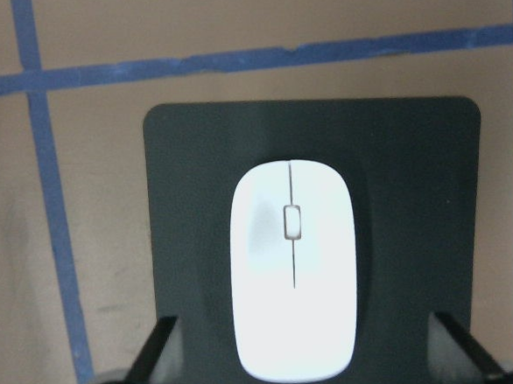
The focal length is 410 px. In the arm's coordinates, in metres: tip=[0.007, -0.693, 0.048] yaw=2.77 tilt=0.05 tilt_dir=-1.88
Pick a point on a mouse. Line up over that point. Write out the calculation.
Mouse: at (292, 240)
Where the gripper would land: (297, 293)
Error right in the image ≈ -0.002 m
Error up in the image ≈ 0.026 m
Image right, in the arm's axes = (cos(yaw), sin(yaw)) = (cos(2.77), sin(2.77)) = (-0.932, 0.363)
Image up, in the arm's axes = (-sin(yaw), cos(yaw)) = (-0.363, -0.932)
Move = error right * image right + error up * image up = -0.002 * (-0.932, 0.363) + 0.026 * (-0.363, -0.932) = (-0.008, -0.025) m
Goal = tip + move = (0.007, -0.693) + (-0.008, -0.025) = (-0.001, -0.718) m
Distance to move = sqrt((-0.008)^2 + (-0.025)^2) = 0.026 m
Lined up to begin with (within 0.02 m)? 0.026 >= 0.02, so no
